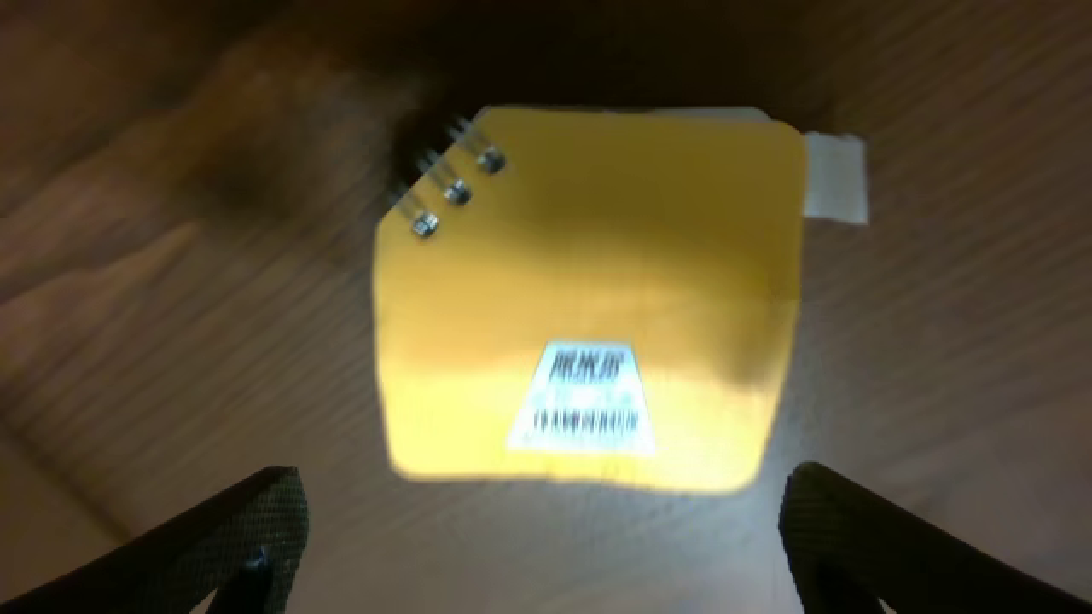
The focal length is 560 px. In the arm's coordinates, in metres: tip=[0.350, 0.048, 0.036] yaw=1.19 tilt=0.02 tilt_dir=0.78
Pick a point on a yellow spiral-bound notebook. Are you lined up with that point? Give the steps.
Yellow spiral-bound notebook: pixel (589, 239)
Going straight down, the gripper lands at: (538, 431)
Error right in the picture ≈ 0.009 m
Error up in the picture ≈ 0.040 m
Picture right, in the arm's axes = (cos(yaw), sin(yaw)) = (cos(1.19), sin(1.19)) = (0.372, 0.928)
Picture up, in the arm's axes = (-sin(yaw), cos(yaw)) = (-0.928, 0.372)
Move = error right × picture right + error up × picture up = 0.009 × (0.372, 0.928) + 0.040 × (-0.928, 0.372) = (-0.034, 0.023) m
Goal = tip + move = (0.350, 0.048) + (-0.034, 0.023) = (0.316, 0.071) m
Distance to move = √((-0.034)² + 0.023²) = 0.041 m
Lined up (within 0.02 m)? 0.041 ≥ 0.02, so no
